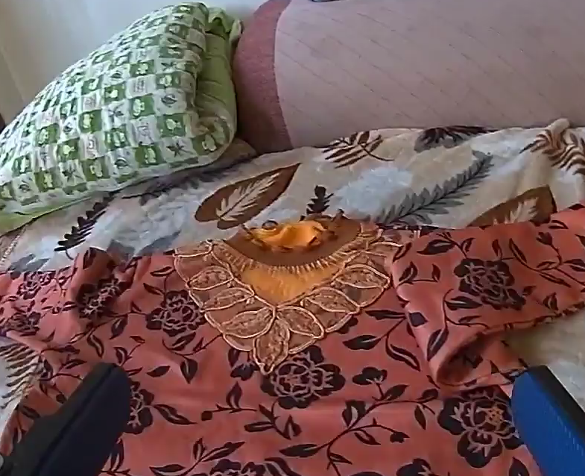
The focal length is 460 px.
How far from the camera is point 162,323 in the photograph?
1.570ft

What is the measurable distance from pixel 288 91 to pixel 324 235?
321 mm

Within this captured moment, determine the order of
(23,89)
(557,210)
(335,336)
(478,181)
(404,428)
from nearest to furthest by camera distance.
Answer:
(404,428) < (335,336) < (557,210) < (478,181) < (23,89)

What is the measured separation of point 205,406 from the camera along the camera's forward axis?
1.252 ft

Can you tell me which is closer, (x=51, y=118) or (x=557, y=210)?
(x=557, y=210)

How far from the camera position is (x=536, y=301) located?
0.37m

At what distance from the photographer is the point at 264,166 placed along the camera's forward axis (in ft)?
2.34

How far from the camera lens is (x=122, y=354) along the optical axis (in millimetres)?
453

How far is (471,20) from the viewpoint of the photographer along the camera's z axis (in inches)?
25.01

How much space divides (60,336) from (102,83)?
0.43 m

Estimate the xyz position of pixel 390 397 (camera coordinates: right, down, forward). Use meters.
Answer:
(0.078, 0.129, 0.351)

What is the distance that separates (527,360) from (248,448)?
0.24m

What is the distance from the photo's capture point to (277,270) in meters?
0.50

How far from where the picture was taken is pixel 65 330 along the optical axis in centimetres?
48.7

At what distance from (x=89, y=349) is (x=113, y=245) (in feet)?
0.68

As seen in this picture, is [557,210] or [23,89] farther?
[23,89]

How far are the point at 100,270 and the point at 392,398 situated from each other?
1.287 ft

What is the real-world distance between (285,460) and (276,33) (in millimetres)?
678

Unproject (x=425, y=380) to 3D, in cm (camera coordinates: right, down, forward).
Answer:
(10.8, 11.8, 35.4)

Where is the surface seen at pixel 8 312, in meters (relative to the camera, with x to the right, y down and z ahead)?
(-0.404, 0.107, 0.555)

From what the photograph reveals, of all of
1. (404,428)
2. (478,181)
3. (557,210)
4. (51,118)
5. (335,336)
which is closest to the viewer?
(404,428)

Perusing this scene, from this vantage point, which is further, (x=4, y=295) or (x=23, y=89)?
(x=23, y=89)

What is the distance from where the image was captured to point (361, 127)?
2.368 feet
